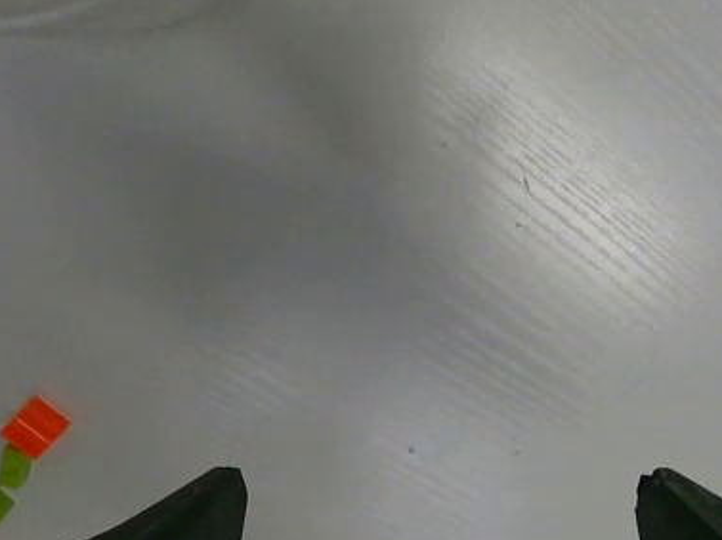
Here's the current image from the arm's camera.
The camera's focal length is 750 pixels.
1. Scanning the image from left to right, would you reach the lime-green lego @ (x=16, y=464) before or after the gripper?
before
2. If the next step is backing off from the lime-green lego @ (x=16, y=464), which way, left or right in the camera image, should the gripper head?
right
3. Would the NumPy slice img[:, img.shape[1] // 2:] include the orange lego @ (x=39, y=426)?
no
